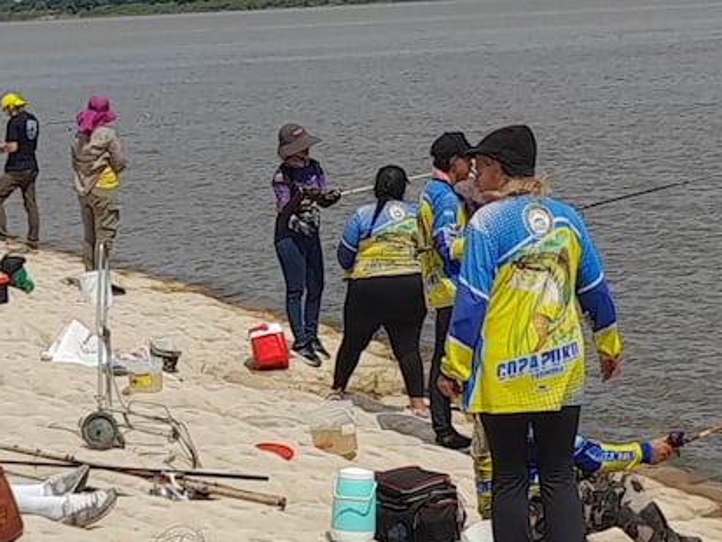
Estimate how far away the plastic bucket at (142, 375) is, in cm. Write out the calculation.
Edge pixels: (127, 375), (163, 375)
Physical size ≈ 24.4 cm
Apparent size = 163 − 127 = 36 px
Focal length ≈ 1660 px
Distance from the camera = focal length × physical size ÷ apparent size = 1660 × 24.4 ÷ 36 = 1125.1 cm
